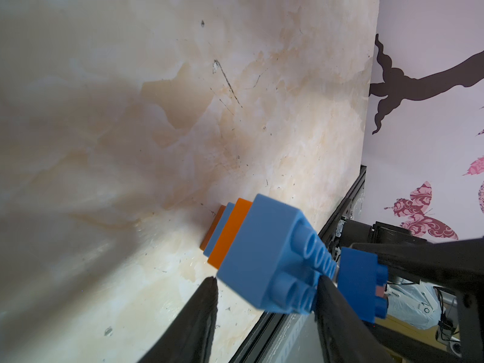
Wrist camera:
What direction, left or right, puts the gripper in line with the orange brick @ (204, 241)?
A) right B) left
B
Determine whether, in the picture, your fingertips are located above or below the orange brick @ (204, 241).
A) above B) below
B
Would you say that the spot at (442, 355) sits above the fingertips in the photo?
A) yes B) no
B
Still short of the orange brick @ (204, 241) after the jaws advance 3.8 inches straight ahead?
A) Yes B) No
B
